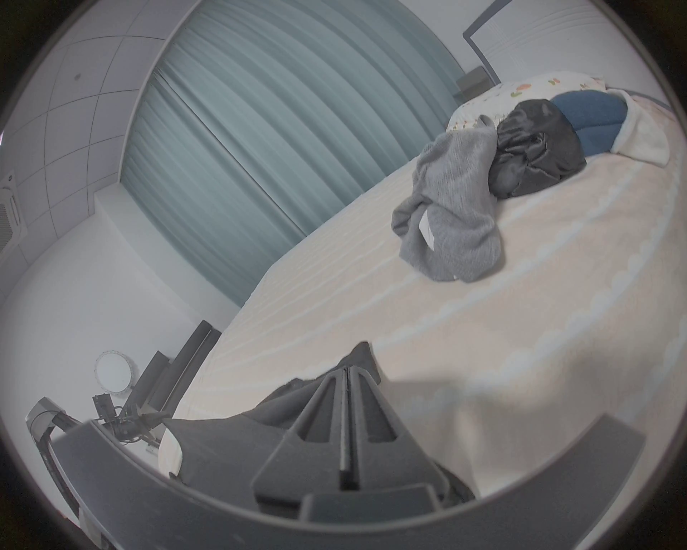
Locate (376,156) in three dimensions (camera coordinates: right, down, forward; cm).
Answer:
(23.1, -80.4, 111.7)

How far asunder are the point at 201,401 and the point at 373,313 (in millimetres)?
649

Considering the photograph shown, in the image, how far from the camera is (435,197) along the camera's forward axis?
0.636 feet

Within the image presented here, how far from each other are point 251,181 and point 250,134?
37.4 centimetres

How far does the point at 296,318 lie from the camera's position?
41.5cm

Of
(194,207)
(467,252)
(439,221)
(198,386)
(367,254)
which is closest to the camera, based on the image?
(467,252)

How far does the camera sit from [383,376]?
16.7 cm

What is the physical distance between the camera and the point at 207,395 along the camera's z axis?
17.40 inches

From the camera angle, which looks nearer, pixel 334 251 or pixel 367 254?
pixel 367 254

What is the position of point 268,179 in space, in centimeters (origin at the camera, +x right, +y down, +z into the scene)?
(-58.4, -75.8, 131.2)

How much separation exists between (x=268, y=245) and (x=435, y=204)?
173.4 centimetres

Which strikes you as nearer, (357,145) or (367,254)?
(367,254)

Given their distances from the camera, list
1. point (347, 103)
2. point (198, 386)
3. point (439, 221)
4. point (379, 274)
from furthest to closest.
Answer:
1. point (347, 103)
2. point (198, 386)
3. point (379, 274)
4. point (439, 221)

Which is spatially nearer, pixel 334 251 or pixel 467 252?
pixel 467 252

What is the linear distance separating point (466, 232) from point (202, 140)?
196.4 cm

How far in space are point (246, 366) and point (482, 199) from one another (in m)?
0.56

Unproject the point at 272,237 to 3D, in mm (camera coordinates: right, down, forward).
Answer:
(-653, -351, 1646)

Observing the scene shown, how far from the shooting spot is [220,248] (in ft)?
6.06

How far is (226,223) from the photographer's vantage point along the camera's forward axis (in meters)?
1.63

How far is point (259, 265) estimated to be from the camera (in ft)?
6.26

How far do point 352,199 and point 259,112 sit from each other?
961 mm

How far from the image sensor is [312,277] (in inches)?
21.62

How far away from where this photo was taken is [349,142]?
1.09 meters
